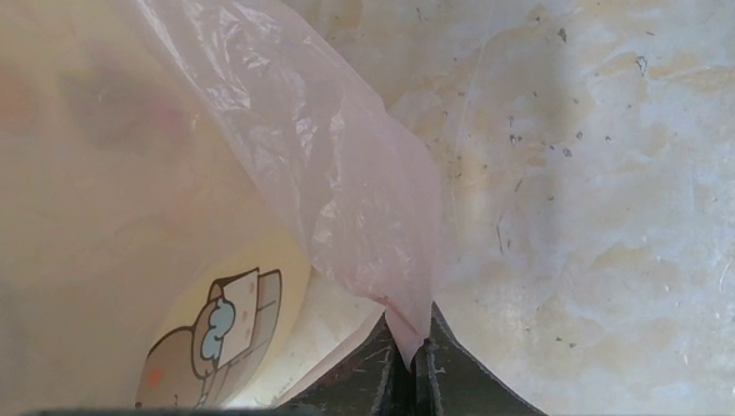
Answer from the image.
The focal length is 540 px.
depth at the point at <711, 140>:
0.175 m.
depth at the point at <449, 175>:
0.218 m.
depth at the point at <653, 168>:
0.185 m.
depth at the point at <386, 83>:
0.226 m.
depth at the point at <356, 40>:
0.229 m.
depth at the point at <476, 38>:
0.207 m.
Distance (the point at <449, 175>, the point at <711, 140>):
0.096 m.
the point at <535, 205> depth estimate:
0.205 m.
